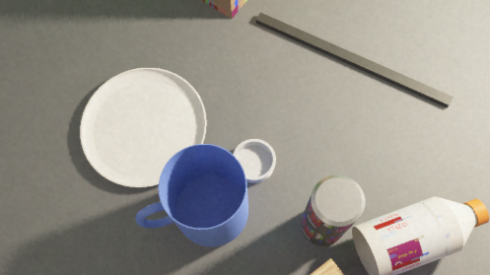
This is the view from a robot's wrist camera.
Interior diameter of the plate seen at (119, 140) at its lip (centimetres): 16.8 centimetres
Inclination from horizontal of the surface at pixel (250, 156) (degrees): 0°
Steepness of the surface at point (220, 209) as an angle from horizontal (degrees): 0°
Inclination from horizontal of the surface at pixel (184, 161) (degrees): 90°
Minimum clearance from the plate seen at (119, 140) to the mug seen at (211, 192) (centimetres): 1.6 centimetres
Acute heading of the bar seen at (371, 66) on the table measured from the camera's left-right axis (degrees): 29°
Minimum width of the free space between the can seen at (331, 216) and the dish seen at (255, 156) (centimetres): 6.3 centimetres
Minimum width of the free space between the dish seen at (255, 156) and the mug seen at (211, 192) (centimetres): 0.9 centimetres
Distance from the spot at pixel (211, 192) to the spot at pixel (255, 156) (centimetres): 7.6 centimetres
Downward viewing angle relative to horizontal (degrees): 69°
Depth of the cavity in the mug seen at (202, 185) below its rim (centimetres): 11.3 centimetres
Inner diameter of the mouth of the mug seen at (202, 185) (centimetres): 9.1 centimetres
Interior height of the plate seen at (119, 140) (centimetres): 1.0 centimetres
